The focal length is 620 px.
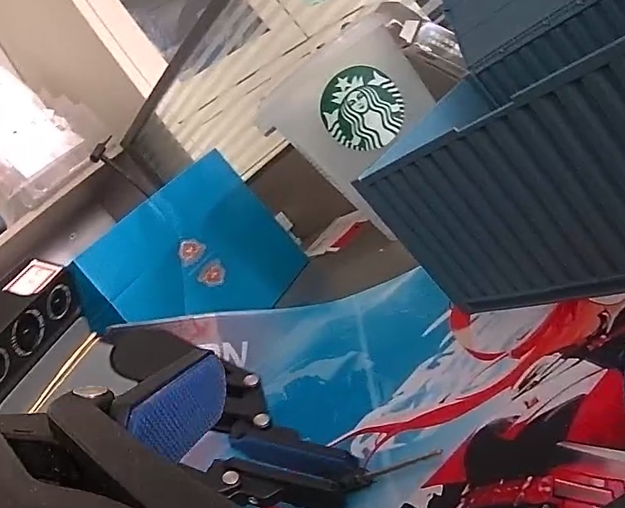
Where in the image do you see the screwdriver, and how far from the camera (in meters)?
[312, 466], 0.267 meters

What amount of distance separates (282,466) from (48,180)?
0.975 meters

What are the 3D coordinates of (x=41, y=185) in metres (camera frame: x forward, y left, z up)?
(1.072, 0.511, 0.117)

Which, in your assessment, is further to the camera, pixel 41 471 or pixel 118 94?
pixel 118 94

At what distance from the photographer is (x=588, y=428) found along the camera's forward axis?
7.27 inches

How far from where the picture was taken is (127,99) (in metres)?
1.115

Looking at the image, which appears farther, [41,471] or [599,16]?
[599,16]

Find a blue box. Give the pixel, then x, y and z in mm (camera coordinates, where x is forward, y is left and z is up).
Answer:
(194,237), at (716, 139, 18)

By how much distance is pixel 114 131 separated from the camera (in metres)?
1.188

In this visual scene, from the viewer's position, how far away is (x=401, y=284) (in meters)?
0.453

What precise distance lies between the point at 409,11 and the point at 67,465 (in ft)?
1.671

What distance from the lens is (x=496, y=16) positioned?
12.63 inches

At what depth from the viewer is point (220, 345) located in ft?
1.970

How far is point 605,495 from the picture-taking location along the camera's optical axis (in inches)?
6.10

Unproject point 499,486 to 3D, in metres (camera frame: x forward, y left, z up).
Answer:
(0.196, -0.061, -0.081)

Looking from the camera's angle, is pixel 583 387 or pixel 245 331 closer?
pixel 583 387

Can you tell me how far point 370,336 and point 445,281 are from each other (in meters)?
0.106

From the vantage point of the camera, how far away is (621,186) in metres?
0.193

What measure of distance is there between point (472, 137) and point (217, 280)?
51.6cm
